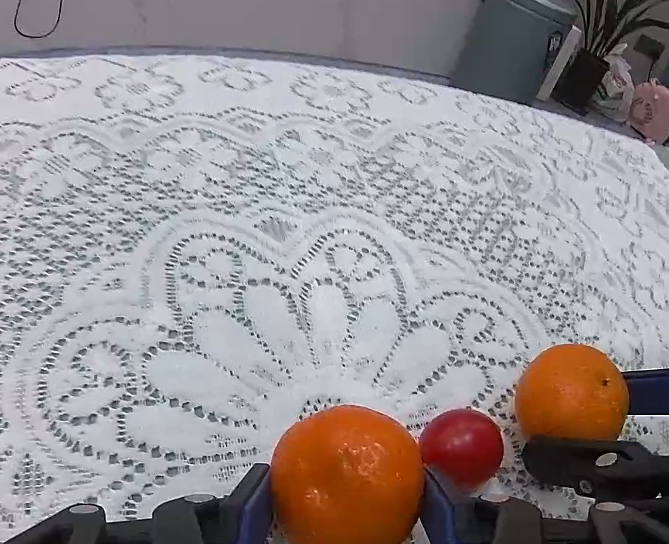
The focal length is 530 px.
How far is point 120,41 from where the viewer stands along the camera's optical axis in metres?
1.25

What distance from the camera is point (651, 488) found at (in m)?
0.11

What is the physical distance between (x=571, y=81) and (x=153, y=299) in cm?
188.5

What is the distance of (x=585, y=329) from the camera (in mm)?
263

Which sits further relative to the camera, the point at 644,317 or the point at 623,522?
the point at 644,317

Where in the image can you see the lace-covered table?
(66, 233)

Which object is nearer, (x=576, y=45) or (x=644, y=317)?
(x=644, y=317)

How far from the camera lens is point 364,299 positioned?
239 millimetres

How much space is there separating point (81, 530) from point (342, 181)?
0.810 ft

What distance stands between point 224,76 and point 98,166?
13.9 cm

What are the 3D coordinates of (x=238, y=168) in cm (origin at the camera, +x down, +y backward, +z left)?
(-5.7, -28.5, 5.2)

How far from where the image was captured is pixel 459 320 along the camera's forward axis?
24.5 centimetres

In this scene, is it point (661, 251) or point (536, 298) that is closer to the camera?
point (536, 298)

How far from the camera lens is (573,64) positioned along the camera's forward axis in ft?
5.43

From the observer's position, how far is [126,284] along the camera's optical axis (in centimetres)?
21.3

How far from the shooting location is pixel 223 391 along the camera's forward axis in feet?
0.62

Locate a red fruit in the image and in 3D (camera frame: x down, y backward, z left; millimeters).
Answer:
(461, 447), at (59, -169, -43)

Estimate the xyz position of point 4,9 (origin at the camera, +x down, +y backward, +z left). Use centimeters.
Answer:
(-72.3, -106.1, 85.3)

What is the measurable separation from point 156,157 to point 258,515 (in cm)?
22.2
